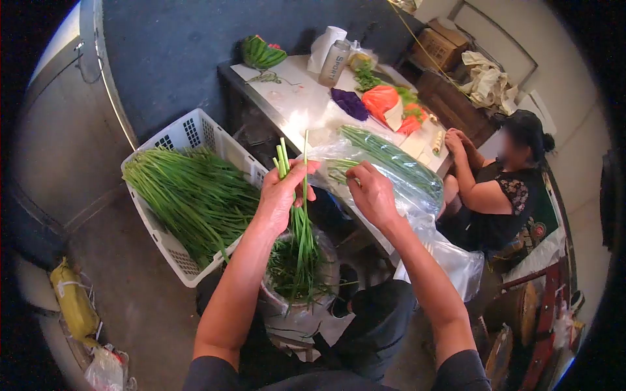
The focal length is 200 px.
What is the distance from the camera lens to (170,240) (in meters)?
0.423

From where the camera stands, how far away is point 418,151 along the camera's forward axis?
63.3cm

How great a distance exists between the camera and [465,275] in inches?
23.48

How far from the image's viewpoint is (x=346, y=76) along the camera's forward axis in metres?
0.777

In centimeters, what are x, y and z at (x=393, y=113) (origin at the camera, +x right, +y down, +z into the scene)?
(29.4, -31.3, 63.1)

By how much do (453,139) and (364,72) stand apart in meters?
0.506

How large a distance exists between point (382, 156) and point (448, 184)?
415 millimetres

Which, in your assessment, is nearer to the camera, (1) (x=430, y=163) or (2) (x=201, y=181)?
(2) (x=201, y=181)

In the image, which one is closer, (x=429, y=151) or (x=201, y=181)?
(x=201, y=181)

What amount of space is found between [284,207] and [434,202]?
44.7 cm

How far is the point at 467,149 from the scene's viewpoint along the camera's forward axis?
0.739m

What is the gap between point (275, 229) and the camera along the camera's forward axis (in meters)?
0.300

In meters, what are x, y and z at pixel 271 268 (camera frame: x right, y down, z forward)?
(-0.137, 0.230, 0.648)

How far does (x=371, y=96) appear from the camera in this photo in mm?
648

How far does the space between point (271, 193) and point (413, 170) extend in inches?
16.78

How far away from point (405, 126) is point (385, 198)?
485 millimetres

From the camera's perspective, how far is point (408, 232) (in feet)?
1.043

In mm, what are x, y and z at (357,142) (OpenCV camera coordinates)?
(124, -158, 518)

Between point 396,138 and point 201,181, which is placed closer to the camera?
point 201,181

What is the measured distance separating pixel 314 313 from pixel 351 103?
2.684 feet

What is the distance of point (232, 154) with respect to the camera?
0.566m
